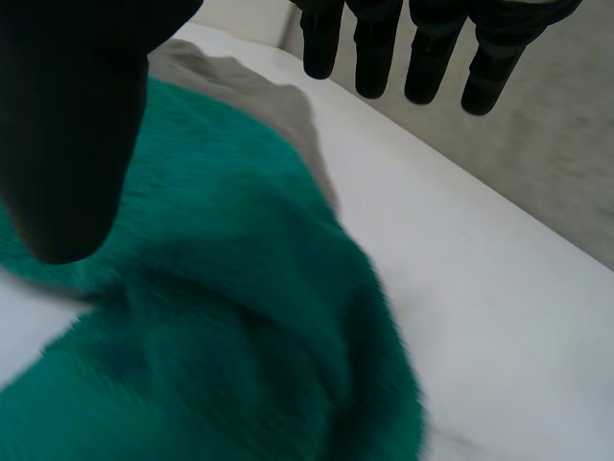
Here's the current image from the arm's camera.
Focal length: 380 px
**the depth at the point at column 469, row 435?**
It's about 0.213 m away.

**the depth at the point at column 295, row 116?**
It's about 0.518 m away.

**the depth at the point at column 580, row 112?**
It's about 0.552 m away.

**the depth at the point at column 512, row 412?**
It's about 0.239 m away.

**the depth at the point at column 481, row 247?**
It's about 0.426 m away.

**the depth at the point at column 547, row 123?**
It's about 0.584 m away.

